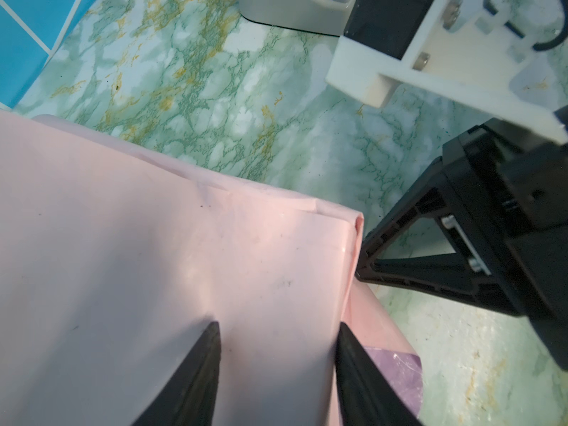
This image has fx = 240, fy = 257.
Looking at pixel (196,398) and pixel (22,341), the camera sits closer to pixel (196,398).
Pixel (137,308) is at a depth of 98 mm.
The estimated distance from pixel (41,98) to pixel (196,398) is 341 mm.
